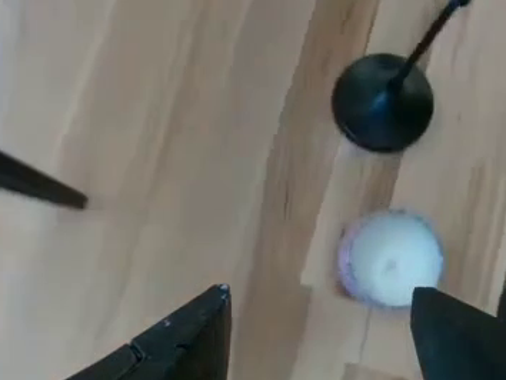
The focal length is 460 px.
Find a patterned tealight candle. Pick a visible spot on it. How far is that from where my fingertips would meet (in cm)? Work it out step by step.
Where the fingertips would meet: pixel (323, 316), depth ≈ 11.0 cm
Patterned tealight candle: pixel (389, 252), depth ≈ 28.1 cm
Ahead = object depth - fingertip depth = 28.1 - 11.0 = 17.1 cm
Right of the fingertips ≈ 5.6 cm
Down from the fingertips ≈ -0.9 cm
Distance = √(ahead² + right² + down²) = √(17.1² + 5.6² + (-0.9)²) = 18.0 cm
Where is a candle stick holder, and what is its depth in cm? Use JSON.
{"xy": [383, 90], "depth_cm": 30.0}
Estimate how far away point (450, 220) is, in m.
0.315
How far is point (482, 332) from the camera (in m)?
0.080
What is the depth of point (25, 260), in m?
0.303
